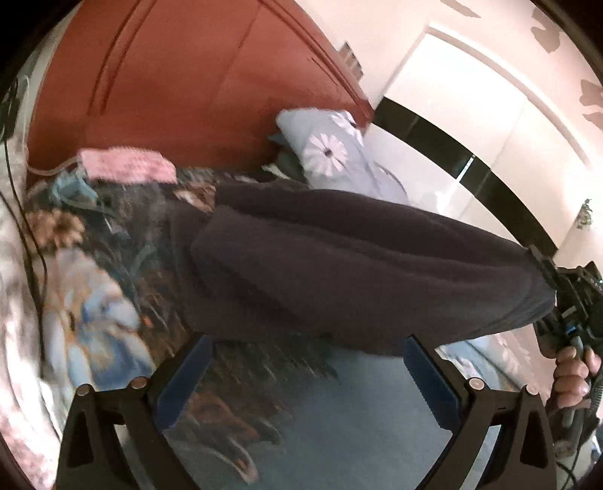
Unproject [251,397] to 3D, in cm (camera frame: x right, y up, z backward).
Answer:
(-4.9, -12.3, -18.4)

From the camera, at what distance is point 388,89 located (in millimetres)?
1456

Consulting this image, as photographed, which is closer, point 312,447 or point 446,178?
point 312,447

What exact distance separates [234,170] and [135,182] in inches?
14.41

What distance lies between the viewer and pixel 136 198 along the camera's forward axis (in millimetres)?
297

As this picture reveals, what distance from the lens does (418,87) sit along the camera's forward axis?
52.63 inches

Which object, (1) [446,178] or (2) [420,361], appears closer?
(2) [420,361]

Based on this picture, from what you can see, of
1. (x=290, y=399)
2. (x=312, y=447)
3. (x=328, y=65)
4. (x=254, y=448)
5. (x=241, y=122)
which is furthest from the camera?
(x=328, y=65)

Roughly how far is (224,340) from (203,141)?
51.9 cm

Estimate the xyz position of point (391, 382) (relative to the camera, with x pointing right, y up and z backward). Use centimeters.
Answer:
(12.6, -17.3, -28.9)

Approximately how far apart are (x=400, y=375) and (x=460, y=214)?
5.664 feet

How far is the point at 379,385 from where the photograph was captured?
0.900ft

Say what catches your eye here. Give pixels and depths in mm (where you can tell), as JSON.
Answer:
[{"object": "floral bedspread", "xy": [94, 313]}, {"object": "pale blue daisy-print duvet", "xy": [332, 155], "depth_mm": 603}, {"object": "dark fleece garment", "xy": [339, 264]}, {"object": "pink cloth", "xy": [128, 166], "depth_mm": 299}, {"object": "red headboard", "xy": [181, 83], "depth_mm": 321}]

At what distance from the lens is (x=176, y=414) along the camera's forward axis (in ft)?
0.201

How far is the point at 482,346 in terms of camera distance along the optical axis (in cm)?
52.6

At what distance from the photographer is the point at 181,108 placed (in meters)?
0.373

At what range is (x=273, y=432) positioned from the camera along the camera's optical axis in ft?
0.533

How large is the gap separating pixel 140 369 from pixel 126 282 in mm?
99
